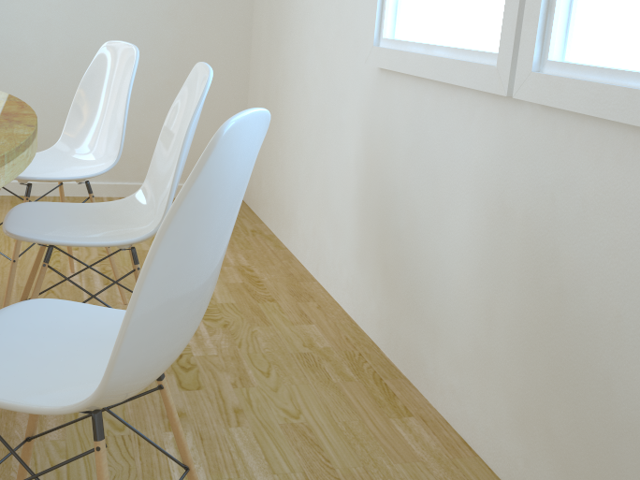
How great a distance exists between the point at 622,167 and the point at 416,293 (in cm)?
98

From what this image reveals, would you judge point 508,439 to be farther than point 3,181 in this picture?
Yes

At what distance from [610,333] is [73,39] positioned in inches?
133

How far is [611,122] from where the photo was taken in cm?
160

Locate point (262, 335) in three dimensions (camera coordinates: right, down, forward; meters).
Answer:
(-0.19, 0.32, 2.76)

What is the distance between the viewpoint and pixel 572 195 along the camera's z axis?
1727 millimetres

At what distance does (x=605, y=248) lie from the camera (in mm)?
1625

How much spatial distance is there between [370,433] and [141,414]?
594 mm

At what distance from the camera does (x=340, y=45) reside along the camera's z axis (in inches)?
122

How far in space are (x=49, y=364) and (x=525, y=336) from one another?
1.06 metres

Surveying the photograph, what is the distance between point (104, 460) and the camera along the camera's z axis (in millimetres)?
1264

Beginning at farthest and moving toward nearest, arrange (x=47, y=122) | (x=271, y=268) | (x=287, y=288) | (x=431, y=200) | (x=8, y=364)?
(x=47, y=122)
(x=271, y=268)
(x=287, y=288)
(x=431, y=200)
(x=8, y=364)

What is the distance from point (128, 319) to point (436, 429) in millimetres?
1314

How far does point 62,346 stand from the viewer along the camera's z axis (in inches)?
56.8

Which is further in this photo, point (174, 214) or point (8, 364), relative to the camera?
point (8, 364)

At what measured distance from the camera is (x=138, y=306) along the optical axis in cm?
112

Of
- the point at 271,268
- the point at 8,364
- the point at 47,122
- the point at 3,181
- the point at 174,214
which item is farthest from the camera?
the point at 47,122

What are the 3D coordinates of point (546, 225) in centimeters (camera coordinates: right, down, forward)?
(50, -3, 182)

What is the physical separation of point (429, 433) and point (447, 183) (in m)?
0.67

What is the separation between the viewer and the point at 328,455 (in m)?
2.05

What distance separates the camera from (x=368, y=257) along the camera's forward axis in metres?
2.83

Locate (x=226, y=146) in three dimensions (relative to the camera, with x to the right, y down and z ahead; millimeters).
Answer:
(-129, -129, 1139)
